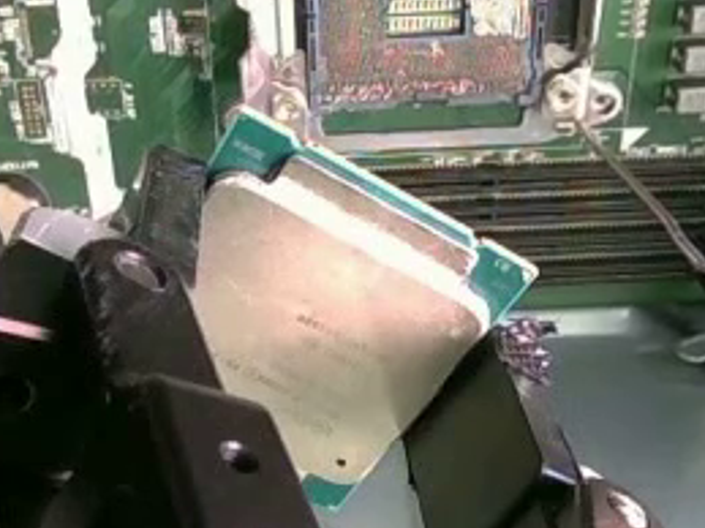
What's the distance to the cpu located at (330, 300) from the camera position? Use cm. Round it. 14
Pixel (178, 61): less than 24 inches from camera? yes
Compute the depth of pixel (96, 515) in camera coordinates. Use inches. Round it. 4
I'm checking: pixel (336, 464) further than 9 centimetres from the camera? yes
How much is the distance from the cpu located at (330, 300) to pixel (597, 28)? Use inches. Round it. 6
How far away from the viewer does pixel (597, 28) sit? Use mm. 275
